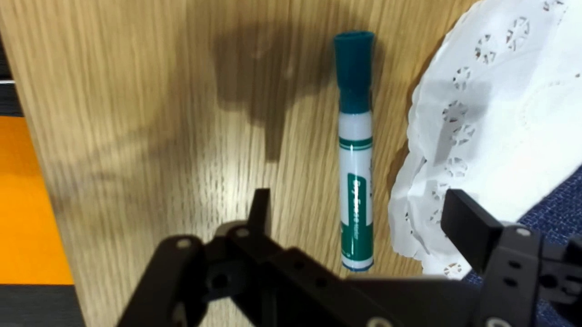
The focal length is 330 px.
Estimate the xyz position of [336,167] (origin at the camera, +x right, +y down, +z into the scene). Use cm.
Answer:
(2.3, 0.2, 17.9)

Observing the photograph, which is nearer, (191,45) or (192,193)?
(191,45)

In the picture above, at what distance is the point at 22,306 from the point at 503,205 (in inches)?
58.59

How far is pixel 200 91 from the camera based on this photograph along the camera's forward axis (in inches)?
6.09

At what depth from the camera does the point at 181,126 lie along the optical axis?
162 millimetres

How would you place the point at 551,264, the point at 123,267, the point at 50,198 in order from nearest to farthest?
the point at 551,264
the point at 50,198
the point at 123,267

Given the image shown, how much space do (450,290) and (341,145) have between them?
8.6 centimetres

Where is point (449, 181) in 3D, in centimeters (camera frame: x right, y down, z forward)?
(8.7, 1.0, 18.6)

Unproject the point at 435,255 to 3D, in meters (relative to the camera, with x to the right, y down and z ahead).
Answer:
(0.089, 0.057, 0.209)

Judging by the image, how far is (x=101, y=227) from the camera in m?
0.185

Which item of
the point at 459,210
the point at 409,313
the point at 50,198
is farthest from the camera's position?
the point at 50,198

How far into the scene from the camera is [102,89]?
0.151 m

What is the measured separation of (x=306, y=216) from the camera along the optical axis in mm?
192

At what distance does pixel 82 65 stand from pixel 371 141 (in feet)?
0.442

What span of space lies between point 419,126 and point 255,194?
90 mm

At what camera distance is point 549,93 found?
169mm

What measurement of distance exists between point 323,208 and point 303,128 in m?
0.050

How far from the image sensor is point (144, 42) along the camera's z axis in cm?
14.3

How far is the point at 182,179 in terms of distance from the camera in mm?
175

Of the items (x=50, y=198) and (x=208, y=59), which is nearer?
(x=208, y=59)

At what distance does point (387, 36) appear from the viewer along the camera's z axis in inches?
5.90

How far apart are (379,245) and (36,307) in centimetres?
140.4

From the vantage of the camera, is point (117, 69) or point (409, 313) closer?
point (409, 313)
